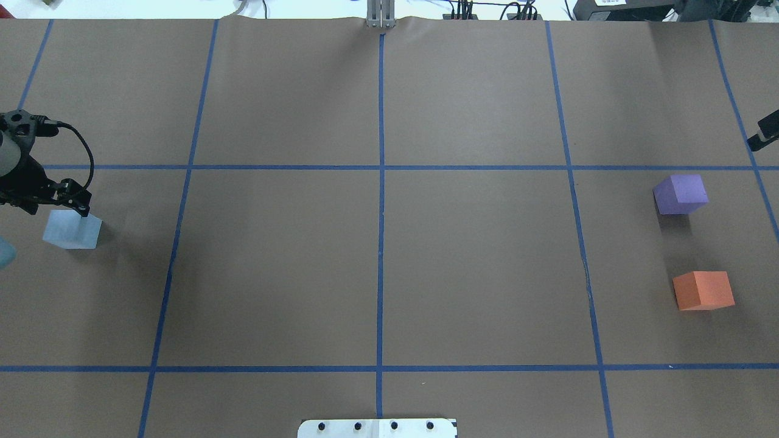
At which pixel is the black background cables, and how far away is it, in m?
(465, 7), 1.131 m
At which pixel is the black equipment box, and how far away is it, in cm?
(723, 10), 114.9 cm
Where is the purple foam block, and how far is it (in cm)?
(680, 194), 81.8 cm
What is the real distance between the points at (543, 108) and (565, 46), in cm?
19.1
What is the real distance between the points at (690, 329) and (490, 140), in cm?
52.5
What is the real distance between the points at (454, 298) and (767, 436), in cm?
57.6
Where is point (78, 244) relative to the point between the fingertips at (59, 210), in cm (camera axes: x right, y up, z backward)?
2.3, -6.5, -1.7
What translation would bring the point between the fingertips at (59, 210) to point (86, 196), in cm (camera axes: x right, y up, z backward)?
7.7, 2.3, 4.0
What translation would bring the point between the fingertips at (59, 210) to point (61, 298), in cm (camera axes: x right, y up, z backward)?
-0.1, -16.5, -0.6
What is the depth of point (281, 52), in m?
1.010
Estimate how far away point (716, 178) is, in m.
0.899
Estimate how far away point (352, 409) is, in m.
0.736
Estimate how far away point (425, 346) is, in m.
0.774
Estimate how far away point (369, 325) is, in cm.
78.5
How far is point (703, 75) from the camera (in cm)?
99.1
